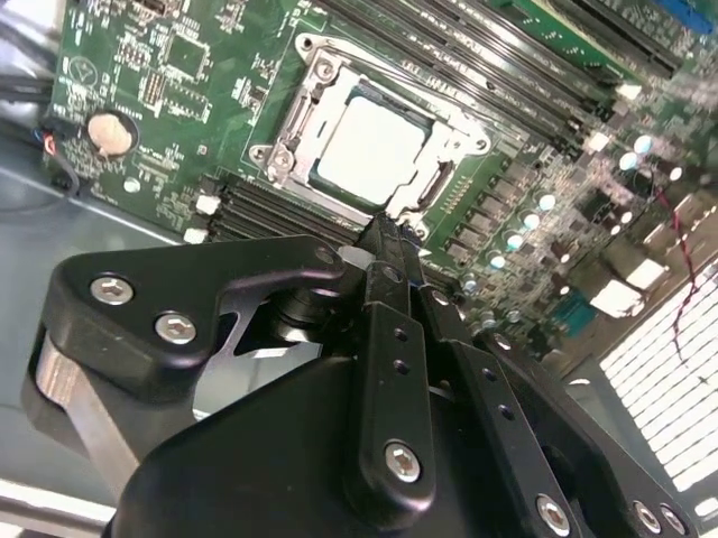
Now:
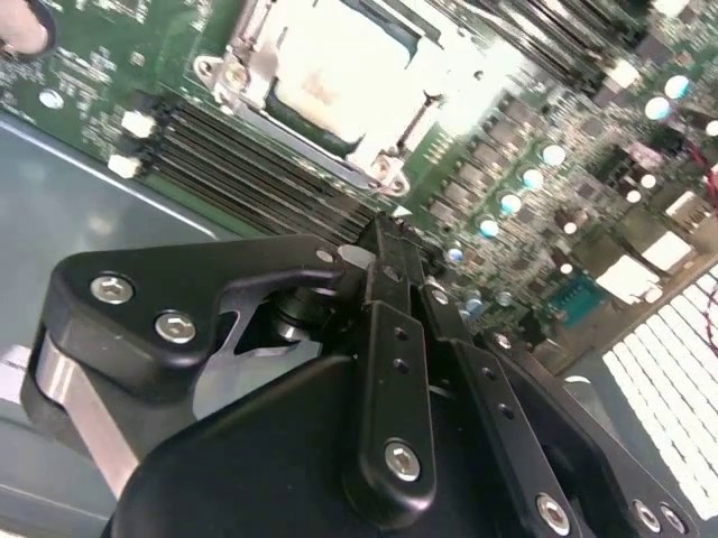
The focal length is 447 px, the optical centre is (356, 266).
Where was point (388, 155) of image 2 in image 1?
[411, 210]
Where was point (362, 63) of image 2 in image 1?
[387, 144]
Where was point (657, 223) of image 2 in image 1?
[637, 249]
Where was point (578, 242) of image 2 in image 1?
[572, 267]
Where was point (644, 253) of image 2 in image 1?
[627, 274]
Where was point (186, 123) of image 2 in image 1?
[243, 197]
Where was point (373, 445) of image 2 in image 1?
on the gripper
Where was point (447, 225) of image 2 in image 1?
[462, 261]
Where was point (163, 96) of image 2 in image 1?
[227, 181]
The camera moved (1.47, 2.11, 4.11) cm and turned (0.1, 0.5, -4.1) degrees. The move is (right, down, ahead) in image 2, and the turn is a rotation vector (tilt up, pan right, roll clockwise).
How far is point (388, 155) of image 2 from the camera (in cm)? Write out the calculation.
Match in image 1: (411, 210)
Lens distortion: small
Corrected for the turn = (411, 210) rotated by (-0.1, -0.5, 4.1) degrees = (411, 215)
Disparity in y = 215 - 155 = 60 px
Pixels from centre = 215 - 266 = -51 px
Depth = (focal length * move down - pixels from centre * move ahead) / disparity = (447 * 2.11 - (-51) * 4.11) / 60 = (943.17 - (-209.61)) / 60 = 1152.78 / 60 = 19.2 cm
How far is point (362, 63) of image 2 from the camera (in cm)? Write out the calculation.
Match in image 1: (387, 144)
Lens distortion: small
Corrected for the turn = (387, 144) rotated by (-0.1, -0.5, 4.1) degrees = (392, 147)
Disparity in y = 147 - 63 = 84 px
Pixels from centre = 147 - 266 = -119 px
Depth = (focal length * move down - pixels from centre * move ahead) / disparity = (447 * 2.11 - (-119) * 4.11) / 84 = (943.17 - (-489.09)) / 84 = 1432.26 / 84 = 17.1 cm
